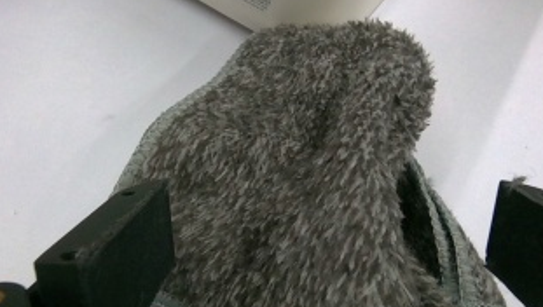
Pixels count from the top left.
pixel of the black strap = can't see any black strap
